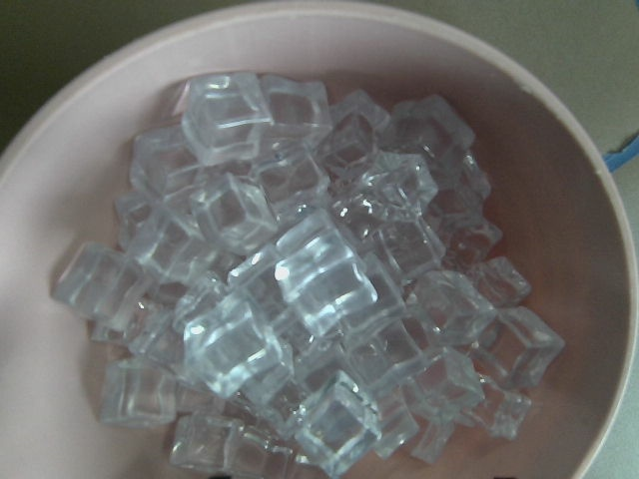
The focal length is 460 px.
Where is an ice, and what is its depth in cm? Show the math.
Pixel: (138, 391)
Opposite edges: (103, 393), (174, 393)
Size in pixels = 174 − 103 = 71 px
Physical size ≈ 2.7 cm
Distance = focal length × physical size ÷ size in pixels = 460 × 2.7 ÷ 71 = 17.5 cm
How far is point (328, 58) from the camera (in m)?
0.143
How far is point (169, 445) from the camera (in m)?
0.195
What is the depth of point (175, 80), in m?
0.136
